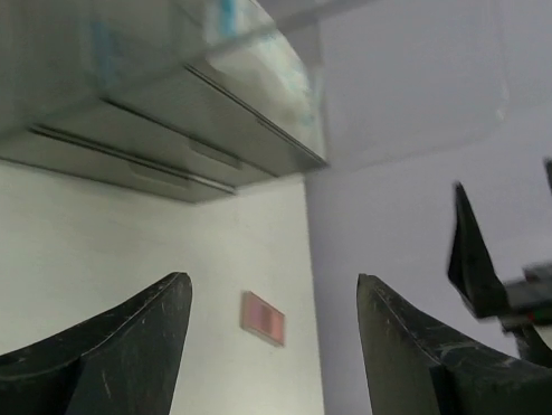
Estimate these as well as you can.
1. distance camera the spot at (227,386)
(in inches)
About 18.4 in
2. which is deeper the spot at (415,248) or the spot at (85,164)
The spot at (415,248)
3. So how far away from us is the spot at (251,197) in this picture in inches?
About 24.6 in
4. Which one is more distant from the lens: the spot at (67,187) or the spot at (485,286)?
The spot at (67,187)
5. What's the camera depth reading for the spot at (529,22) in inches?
About 27.7 in
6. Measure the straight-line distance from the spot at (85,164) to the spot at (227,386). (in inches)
About 11.1 in
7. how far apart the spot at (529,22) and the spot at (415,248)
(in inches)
About 16.2 in
